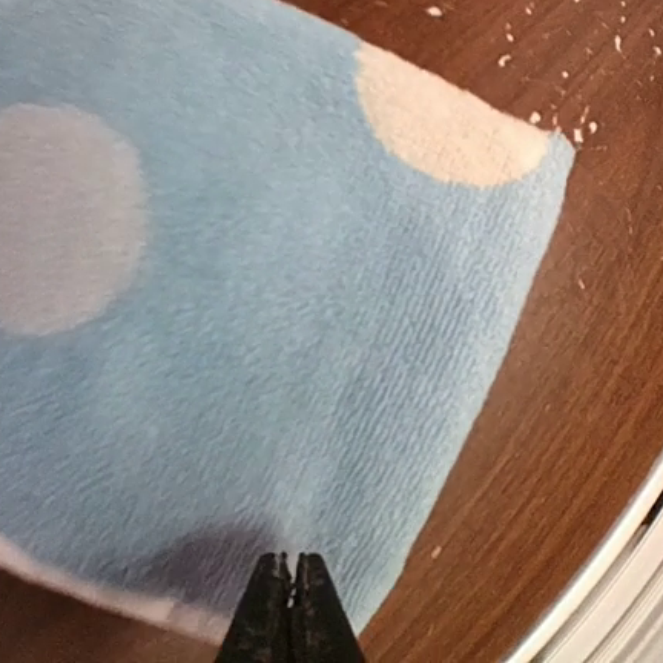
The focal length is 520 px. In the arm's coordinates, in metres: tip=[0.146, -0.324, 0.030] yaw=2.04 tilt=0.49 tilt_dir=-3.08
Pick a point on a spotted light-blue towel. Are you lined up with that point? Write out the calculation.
Spotted light-blue towel: at (157, 267)
Going straight down, the gripper lands at: (270, 536)
Error right in the image: about -0.024 m
Error up in the image: about 0.061 m
Image right, in the arm's axes = (cos(yaw), sin(yaw)) = (cos(2.04), sin(2.04)) = (-0.452, 0.892)
Image up, in the arm's axes = (-sin(yaw), cos(yaw)) = (-0.892, -0.452)
Move = error right * image right + error up * image up = -0.024 * (-0.452, 0.892) + 0.061 * (-0.892, -0.452) = (-0.044, -0.049) m
New position = tip + move = (0.146, -0.324) + (-0.044, -0.049) = (0.102, -0.373) m
Distance to move = sqrt((-0.044)^2 + (-0.049)^2) = 0.066 m
Lined up (within 0.02 m)? 0.066 >= 0.02, so no
